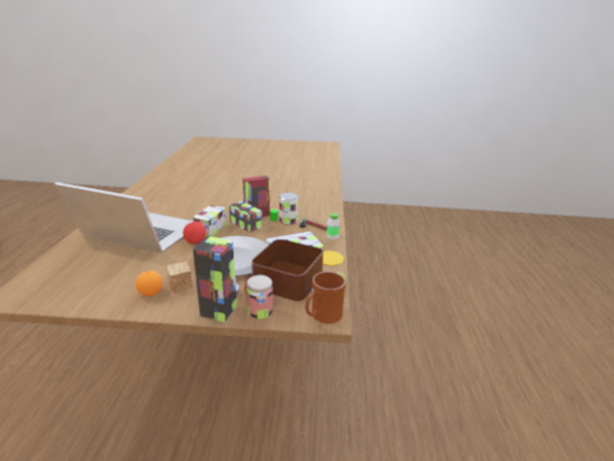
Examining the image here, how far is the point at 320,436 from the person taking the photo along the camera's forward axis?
154.9 cm

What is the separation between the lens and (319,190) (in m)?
1.952

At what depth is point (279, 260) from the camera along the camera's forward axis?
1344mm

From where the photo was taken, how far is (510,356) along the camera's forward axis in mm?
1965

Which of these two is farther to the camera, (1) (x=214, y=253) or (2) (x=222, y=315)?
(2) (x=222, y=315)

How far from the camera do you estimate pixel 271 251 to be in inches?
50.94

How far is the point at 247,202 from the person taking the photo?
5.257 feet

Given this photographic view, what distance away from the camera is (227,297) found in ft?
3.459

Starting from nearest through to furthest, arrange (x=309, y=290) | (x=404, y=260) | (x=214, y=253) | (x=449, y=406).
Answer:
(x=214, y=253)
(x=309, y=290)
(x=449, y=406)
(x=404, y=260)

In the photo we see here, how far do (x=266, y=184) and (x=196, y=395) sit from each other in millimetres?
932

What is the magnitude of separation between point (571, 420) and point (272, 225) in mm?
1436

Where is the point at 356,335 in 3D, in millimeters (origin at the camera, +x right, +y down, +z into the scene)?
(252, 532, 2066)

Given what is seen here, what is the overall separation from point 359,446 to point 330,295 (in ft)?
2.682

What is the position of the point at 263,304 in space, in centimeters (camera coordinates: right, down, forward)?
(-11.4, 19.3, 105.5)

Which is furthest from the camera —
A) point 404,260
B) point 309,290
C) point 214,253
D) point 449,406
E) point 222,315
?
point 404,260

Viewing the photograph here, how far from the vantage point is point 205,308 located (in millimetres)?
1063

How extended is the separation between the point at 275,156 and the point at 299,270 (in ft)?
4.249

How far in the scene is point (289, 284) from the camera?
44.87 inches

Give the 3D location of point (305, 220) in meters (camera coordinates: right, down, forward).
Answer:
(-0.007, -0.041, 1.608)

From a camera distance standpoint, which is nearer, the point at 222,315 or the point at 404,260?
the point at 222,315

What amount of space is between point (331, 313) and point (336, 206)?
790 millimetres

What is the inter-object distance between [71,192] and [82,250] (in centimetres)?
19.9
